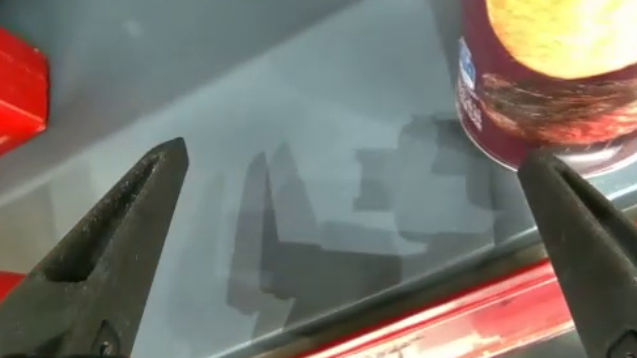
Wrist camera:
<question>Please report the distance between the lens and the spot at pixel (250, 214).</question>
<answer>15.6 cm</answer>
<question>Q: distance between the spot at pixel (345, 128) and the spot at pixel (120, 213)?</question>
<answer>8.4 cm</answer>
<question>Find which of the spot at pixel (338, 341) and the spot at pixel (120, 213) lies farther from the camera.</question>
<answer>the spot at pixel (338, 341)</answer>
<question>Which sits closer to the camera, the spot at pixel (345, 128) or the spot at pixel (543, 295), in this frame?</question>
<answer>the spot at pixel (543, 295)</answer>
